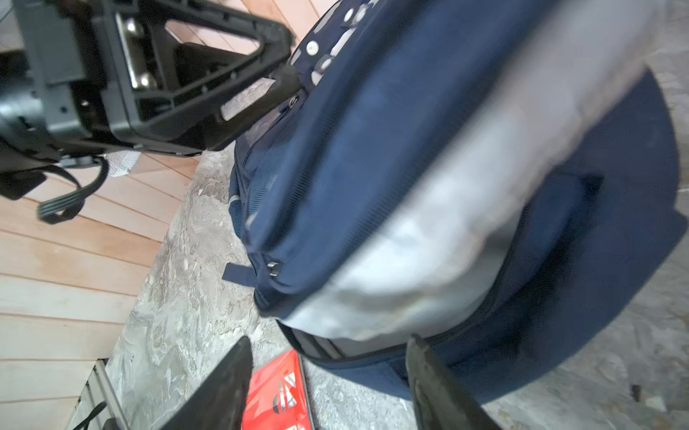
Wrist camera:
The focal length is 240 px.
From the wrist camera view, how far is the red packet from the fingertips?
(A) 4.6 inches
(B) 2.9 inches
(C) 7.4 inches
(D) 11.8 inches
C

